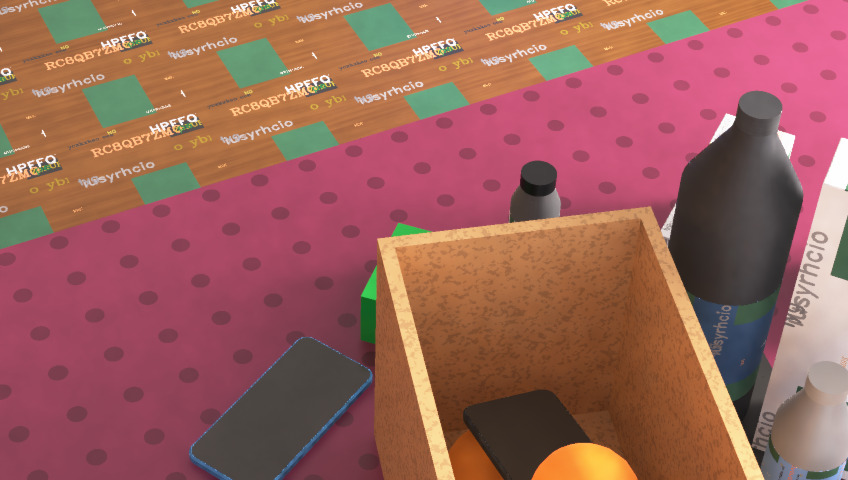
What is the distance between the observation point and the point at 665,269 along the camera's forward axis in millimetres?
1180

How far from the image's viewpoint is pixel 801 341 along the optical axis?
1251mm

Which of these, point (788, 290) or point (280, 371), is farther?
point (788, 290)

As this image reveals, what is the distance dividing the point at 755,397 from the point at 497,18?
1.493 m

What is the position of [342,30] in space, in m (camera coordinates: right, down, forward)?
(-0.132, -0.340, 2.754)

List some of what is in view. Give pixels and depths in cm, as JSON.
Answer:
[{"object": "phone", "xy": [282, 414], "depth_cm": 135.0}]

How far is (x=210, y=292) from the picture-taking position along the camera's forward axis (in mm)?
1451

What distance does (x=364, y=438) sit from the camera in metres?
1.346

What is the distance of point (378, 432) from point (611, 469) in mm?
271

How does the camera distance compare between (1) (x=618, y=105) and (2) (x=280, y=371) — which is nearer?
(2) (x=280, y=371)

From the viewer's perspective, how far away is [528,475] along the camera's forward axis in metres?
1.195

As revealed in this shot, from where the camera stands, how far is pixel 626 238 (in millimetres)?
1227

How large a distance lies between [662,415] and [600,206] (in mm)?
358

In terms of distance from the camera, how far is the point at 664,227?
137.6 centimetres

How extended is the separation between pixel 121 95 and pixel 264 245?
3.933ft

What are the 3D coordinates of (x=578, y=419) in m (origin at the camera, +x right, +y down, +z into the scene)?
(0.124, 0.144, 1.361)

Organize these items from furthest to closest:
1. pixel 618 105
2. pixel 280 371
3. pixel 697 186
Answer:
pixel 618 105
pixel 280 371
pixel 697 186

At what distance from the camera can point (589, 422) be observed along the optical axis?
1.360 m
